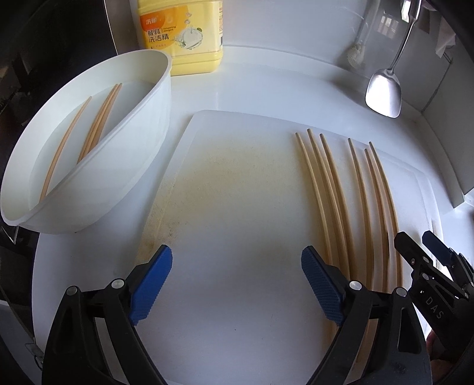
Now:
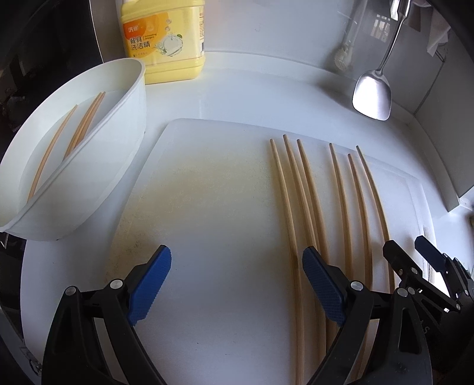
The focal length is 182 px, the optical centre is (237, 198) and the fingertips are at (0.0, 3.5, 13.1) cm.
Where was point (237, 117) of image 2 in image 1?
[260, 110]
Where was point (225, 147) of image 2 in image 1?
[253, 138]
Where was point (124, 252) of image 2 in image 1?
[157, 241]
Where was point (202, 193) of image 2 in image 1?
[234, 181]
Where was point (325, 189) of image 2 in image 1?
[347, 180]
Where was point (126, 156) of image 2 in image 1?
[155, 145]
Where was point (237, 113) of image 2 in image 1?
[259, 106]
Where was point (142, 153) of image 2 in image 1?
[168, 142]
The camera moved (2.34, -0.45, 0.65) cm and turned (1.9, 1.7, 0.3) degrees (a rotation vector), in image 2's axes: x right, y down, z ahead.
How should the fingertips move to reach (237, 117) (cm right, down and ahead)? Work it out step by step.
Match in image 1: (260, 110)
Lens distortion: too large to triangulate
Depth by eye ≈ 21.4 cm
Right of the camera ≈ 0.0 cm
Down from the camera ≈ -10.2 cm
Offset = (right, down, depth) - fingertips = (0.0, -10.2, 21.4) - (0.0, 3.5, 13.1) = (0.0, -13.7, 8.3) cm
Between the fingers? no
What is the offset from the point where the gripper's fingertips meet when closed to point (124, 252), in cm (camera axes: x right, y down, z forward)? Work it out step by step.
Match in image 1: (157, 241)
Lens distortion: too large to triangulate
Depth by eye ≈ 12.0 cm
Right of the camera ≈ -9.0 cm
Down from the camera ≈ 4.3 cm
Offset = (right, down, depth) - fingertips = (-9.0, 4.3, 12.0) - (0.0, 3.5, 13.1) = (-9.0, 0.8, -1.1) cm
Between the fingers? no
